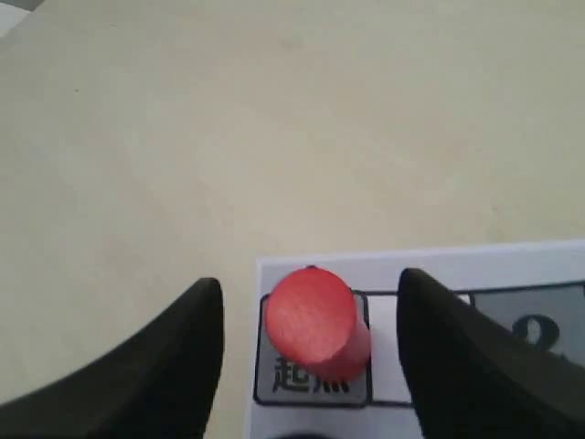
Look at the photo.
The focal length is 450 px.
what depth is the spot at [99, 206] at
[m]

Its depth is about 0.286 metres.

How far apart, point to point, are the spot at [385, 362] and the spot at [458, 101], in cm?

They're about 14.9 centimetres apart.

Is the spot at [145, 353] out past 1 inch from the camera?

yes

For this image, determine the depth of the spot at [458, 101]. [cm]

Depth: 25.6 centimetres.

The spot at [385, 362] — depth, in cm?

That's 20.1 centimetres.

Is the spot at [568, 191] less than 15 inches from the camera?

yes

